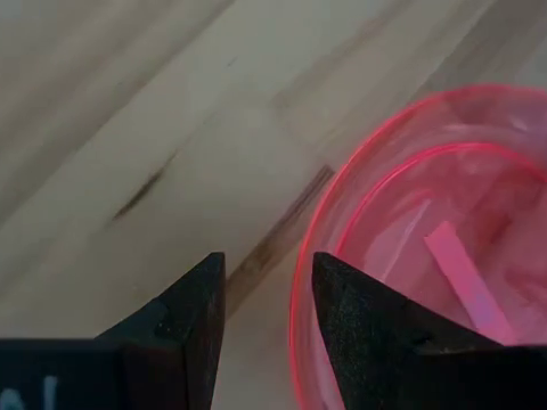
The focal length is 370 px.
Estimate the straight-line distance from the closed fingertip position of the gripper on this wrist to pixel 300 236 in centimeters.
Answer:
2.1

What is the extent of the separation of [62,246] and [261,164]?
6.7 centimetres

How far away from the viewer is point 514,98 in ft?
0.514

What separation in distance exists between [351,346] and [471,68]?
0.125m

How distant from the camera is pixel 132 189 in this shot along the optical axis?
11.2 centimetres

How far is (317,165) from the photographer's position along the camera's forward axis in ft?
0.427

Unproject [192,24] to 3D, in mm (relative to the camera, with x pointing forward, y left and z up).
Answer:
(119, 27, 59)

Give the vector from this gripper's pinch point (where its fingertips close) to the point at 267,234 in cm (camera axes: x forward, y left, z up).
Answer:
(1.4, 0.3, 1.0)

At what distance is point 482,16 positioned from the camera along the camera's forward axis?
15.3cm

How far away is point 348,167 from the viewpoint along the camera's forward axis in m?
0.133

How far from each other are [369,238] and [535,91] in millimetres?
97

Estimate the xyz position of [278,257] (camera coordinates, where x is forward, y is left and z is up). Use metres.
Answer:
(0.125, -0.001, -0.018)

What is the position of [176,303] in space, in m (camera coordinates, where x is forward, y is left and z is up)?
(0.071, 0.019, -0.019)

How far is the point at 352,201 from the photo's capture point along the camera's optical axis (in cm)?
13.2

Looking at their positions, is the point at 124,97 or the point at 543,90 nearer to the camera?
the point at 124,97

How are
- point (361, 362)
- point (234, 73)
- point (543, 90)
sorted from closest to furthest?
point (361, 362)
point (234, 73)
point (543, 90)

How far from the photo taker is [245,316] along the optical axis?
12.1 centimetres

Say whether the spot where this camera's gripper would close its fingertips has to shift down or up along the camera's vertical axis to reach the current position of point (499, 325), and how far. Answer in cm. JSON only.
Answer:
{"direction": "down", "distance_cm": 2.7}

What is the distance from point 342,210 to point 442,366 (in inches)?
3.19

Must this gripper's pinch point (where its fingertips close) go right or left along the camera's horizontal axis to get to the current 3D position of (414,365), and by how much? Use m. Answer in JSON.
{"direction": "right", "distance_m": 0.021}

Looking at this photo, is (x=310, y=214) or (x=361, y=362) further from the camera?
(x=310, y=214)

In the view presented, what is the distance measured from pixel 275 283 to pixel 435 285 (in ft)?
0.205

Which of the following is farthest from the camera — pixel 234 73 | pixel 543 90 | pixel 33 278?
pixel 543 90

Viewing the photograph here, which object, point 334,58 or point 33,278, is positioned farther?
point 334,58

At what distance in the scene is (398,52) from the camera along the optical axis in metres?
0.141

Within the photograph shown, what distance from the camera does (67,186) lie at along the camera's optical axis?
106mm

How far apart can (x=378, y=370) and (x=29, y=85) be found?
0.119 metres
